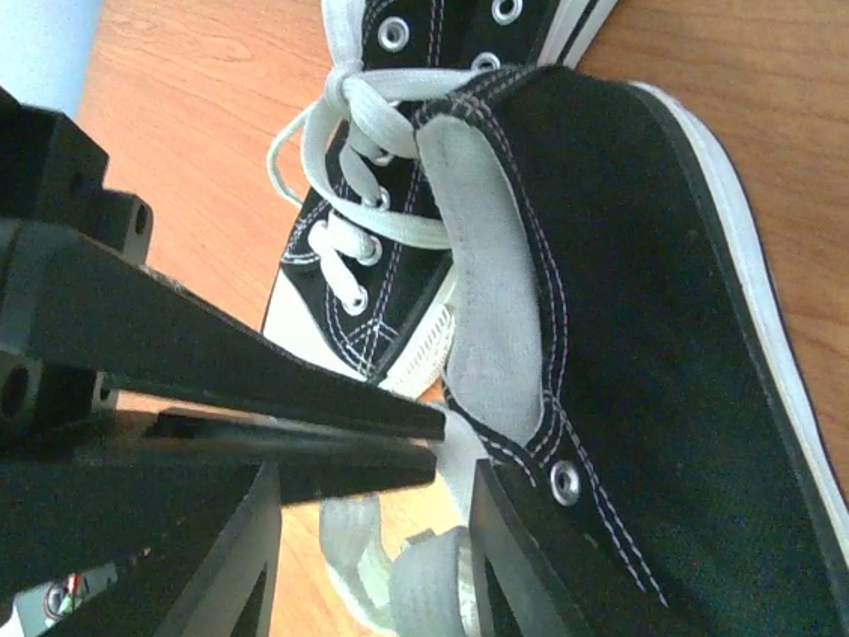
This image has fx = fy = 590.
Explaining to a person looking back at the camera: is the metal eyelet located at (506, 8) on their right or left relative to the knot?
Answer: left
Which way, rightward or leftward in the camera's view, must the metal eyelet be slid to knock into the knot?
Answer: leftward
